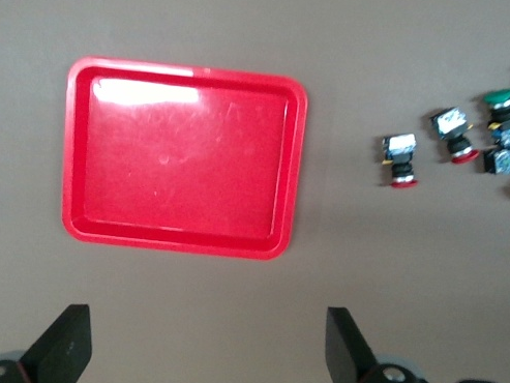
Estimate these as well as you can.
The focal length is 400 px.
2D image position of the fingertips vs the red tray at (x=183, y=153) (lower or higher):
Lower.
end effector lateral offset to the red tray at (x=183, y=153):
6 cm left.
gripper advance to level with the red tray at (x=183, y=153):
44 cm.
